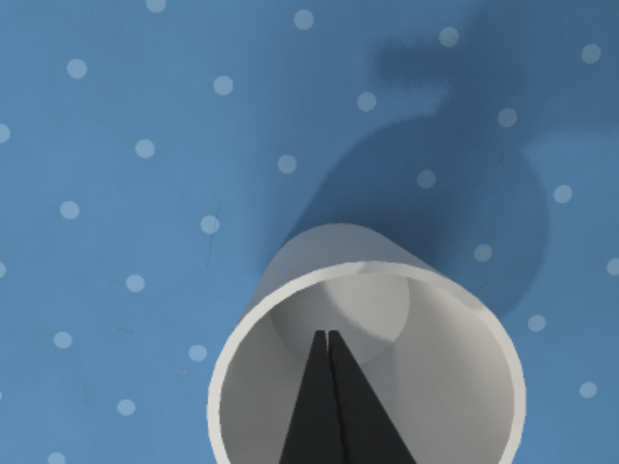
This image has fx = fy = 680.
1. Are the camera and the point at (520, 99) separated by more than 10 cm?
Yes
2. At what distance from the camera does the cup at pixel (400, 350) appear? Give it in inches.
9.6 in
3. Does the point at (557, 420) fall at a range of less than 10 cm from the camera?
No
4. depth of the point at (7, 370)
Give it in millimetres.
250 mm
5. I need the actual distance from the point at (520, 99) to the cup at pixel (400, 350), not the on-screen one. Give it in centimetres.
9.7 cm
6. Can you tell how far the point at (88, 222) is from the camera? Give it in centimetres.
23.6 cm
